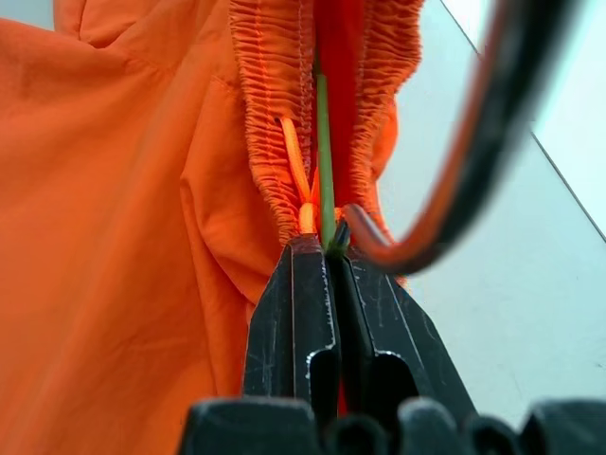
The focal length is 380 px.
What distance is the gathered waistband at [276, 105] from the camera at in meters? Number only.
0.108
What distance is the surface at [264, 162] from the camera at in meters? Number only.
0.107
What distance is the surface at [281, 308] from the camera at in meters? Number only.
0.066
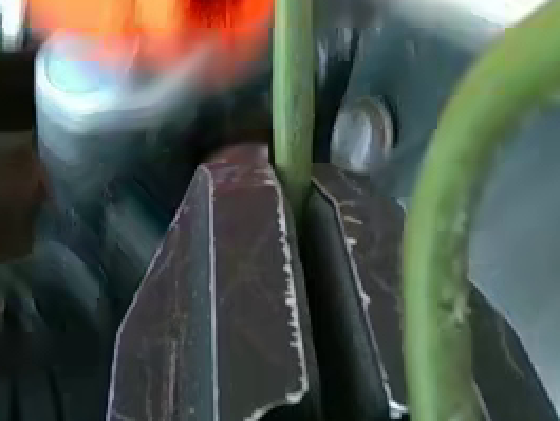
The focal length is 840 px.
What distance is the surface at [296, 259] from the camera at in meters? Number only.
0.069
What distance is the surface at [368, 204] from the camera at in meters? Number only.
0.075
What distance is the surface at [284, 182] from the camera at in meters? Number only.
0.083
